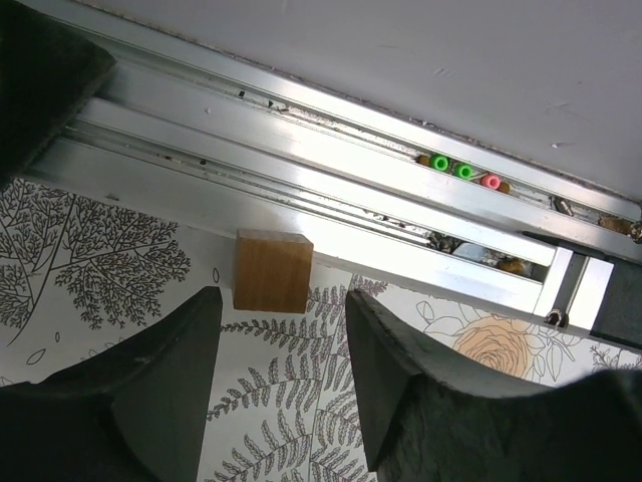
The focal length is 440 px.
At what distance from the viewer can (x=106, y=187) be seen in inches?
6.69

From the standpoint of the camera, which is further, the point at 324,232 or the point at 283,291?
the point at 324,232

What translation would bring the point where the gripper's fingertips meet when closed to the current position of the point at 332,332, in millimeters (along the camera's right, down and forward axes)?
(18, 18, 32)

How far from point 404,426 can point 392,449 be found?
1.2 cm

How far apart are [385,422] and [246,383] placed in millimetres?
95

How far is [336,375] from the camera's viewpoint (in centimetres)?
18.4

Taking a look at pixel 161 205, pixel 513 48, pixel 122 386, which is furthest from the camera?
pixel 161 205

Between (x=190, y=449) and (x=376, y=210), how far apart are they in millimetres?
131

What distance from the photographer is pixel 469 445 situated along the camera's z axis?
0.180 ft

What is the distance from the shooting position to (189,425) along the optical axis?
0.101m

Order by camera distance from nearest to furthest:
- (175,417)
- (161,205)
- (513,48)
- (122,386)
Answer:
(122,386) < (175,417) < (513,48) < (161,205)

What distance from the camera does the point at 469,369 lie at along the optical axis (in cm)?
8.4

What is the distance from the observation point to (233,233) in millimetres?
170

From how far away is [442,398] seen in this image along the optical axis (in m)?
0.062

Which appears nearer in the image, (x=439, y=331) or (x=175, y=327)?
(x=175, y=327)

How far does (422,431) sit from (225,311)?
114 mm

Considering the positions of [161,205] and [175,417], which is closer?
[175,417]

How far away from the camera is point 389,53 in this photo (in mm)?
161

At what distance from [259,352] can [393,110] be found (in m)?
0.136

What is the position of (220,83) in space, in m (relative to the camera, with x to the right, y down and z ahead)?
(-0.049, -0.075, 0.206)

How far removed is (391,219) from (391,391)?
12.6cm

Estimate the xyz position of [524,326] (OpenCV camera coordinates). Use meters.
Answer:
(0.090, 0.038, 0.200)

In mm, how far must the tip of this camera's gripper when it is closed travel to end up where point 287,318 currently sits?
29

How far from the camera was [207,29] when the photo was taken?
0.591 ft

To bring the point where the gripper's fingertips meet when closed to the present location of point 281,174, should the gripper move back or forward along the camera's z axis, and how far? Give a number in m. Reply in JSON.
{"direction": "forward", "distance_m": 0.040}

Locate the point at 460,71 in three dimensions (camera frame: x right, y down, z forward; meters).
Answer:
(0.050, -0.061, 0.161)

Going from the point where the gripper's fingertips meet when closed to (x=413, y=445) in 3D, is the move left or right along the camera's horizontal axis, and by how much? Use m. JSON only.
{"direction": "right", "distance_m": 0.029}
